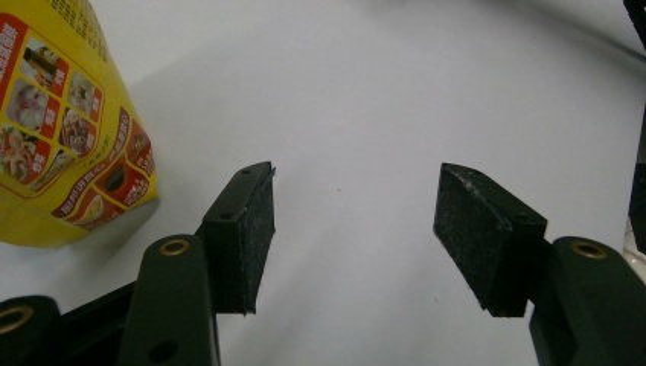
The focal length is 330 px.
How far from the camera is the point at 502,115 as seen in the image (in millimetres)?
254

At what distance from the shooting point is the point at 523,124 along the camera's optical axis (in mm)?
254

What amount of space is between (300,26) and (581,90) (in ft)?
0.817

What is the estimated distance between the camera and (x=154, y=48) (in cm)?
21.8

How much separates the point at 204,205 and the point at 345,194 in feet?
0.256

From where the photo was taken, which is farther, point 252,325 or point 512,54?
point 512,54

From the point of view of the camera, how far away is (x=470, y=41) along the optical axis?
0.289 metres

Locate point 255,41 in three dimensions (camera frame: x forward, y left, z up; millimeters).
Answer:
(239, 49, 102)

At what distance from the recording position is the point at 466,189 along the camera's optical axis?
0.284 feet

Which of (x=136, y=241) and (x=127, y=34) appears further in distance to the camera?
(x=127, y=34)

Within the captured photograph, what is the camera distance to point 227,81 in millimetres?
217

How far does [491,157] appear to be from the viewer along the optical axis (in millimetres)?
231

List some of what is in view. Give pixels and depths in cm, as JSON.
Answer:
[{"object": "yellow printed pouch", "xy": [69, 130], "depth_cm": 10.8}]

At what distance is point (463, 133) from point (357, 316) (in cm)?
15.1

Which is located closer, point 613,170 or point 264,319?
point 264,319

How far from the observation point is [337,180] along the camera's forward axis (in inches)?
7.80

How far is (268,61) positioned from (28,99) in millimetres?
156

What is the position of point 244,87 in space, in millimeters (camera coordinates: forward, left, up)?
(217, 52, 63)
